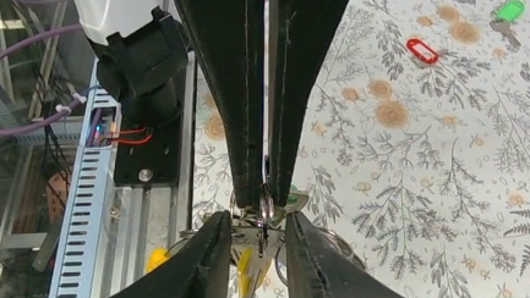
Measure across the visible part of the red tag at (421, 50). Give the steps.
Real span ≈ 4.4 cm
Endpoints: (409, 41), (435, 61)
Span in pixels = √((435 - 409)² + (61 - 41)²) = 33 px
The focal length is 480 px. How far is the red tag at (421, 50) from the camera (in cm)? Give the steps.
Depth = focal length × real span / span in pixels = 480 × 4.4 / 33 = 64.0 cm
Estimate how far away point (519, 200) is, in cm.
50.6
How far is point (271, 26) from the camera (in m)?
0.115
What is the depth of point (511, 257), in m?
0.473
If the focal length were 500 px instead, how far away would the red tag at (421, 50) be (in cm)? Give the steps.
Depth = focal length × real span / span in pixels = 500 × 4.4 / 33 = 66.7 cm
